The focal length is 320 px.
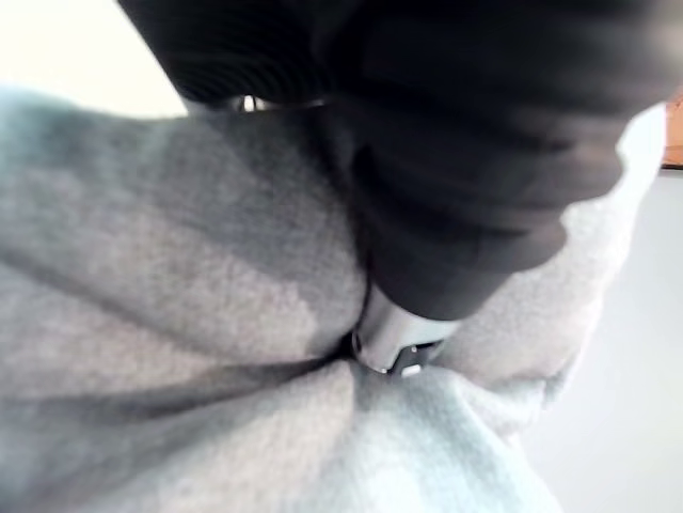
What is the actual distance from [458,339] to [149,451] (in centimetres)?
8.1

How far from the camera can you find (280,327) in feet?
0.26

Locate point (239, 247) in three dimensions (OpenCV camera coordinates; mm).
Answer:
(-26, -5, 75)

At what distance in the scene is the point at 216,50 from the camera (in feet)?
0.22

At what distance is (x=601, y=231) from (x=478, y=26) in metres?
0.06

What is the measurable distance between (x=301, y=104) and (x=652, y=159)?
3.18 inches

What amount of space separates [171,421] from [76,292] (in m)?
0.04

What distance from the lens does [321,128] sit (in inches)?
2.83

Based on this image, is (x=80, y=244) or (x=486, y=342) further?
(x=486, y=342)

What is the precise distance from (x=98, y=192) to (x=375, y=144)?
0.06 meters

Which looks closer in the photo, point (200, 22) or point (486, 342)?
point (200, 22)

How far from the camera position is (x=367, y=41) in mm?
46

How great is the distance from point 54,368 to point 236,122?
0.228 feet

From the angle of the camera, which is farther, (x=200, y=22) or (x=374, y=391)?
(x=374, y=391)

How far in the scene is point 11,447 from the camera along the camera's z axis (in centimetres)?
7.5

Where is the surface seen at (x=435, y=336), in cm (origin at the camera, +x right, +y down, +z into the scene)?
(2.1, 1.7, 7.9)

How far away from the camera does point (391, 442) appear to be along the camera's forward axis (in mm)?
82

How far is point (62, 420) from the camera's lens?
3.01 inches

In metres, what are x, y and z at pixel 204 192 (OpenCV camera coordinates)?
(-0.033, -0.017, 0.073)

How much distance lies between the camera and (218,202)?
7.3 cm

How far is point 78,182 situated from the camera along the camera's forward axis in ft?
0.23
